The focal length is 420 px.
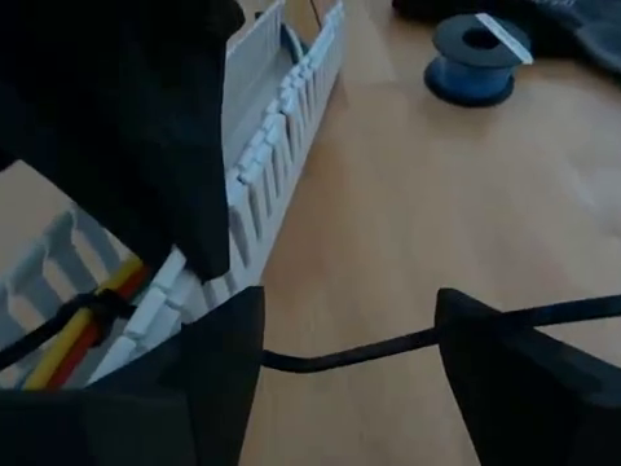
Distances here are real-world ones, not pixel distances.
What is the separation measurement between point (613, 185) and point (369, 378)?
0.758 feet

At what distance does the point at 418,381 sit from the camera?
21.1 cm

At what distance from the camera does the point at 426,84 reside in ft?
1.209

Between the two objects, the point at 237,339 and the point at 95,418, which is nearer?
the point at 95,418

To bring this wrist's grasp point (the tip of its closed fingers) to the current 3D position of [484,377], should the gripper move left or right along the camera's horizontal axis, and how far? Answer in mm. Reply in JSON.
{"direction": "right", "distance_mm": 23}

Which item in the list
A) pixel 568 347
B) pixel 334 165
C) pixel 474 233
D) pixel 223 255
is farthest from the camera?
pixel 334 165

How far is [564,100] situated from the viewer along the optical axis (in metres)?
0.358

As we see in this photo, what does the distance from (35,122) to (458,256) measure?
225 mm

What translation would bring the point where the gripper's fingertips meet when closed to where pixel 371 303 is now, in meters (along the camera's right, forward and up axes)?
(0.024, 0.131, -0.021)

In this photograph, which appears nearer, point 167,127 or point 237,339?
point 237,339

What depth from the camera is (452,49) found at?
323 mm

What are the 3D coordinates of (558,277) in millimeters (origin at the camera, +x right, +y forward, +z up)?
(148, 247, -27)

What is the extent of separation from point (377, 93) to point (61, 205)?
0.872 ft

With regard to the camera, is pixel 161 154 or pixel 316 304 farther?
pixel 316 304

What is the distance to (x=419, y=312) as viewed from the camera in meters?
0.235

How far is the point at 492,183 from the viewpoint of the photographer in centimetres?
30.0

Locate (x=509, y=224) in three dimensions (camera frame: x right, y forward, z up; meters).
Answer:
(0.131, 0.275, 0.006)

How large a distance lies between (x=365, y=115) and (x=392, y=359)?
211mm

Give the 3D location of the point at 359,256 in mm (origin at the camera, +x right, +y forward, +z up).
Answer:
(30, 261, -15)

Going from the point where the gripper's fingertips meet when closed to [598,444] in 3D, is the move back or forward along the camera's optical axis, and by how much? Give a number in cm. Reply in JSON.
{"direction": "back", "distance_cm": 5.6}

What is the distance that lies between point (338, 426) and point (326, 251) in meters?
0.104

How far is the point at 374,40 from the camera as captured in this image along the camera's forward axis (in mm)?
415

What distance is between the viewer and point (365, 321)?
0.763ft

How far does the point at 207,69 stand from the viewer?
0.127 meters

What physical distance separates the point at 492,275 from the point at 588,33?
24.1 cm

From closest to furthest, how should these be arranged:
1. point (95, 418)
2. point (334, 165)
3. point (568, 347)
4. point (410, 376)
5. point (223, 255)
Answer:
point (95, 418) < point (568, 347) < point (223, 255) < point (410, 376) < point (334, 165)

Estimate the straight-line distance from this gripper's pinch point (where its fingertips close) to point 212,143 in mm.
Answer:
67
